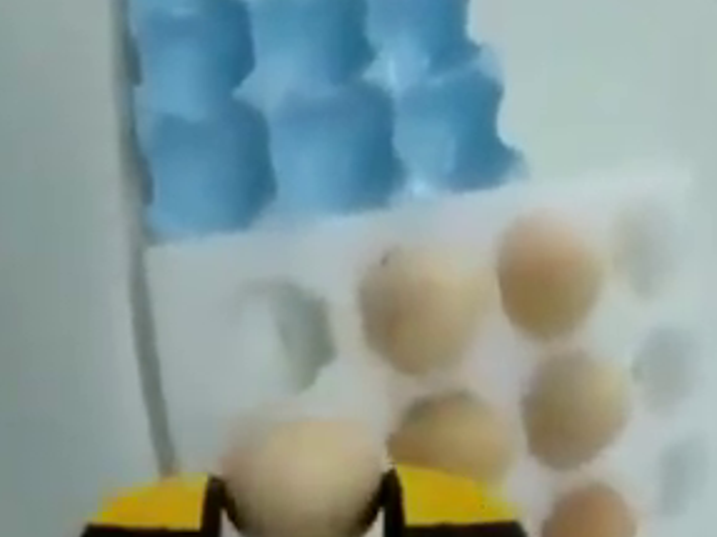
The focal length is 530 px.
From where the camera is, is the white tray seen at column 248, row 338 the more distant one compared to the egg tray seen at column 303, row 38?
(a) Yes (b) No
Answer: b
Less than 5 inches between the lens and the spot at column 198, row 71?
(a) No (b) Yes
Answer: a
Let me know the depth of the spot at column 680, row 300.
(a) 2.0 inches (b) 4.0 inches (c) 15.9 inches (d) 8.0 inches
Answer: d
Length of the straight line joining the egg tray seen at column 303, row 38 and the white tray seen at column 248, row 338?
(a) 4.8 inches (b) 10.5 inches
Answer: a
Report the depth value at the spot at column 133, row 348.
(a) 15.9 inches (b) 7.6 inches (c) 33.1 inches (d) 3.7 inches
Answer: b
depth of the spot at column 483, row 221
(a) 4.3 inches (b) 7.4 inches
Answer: b
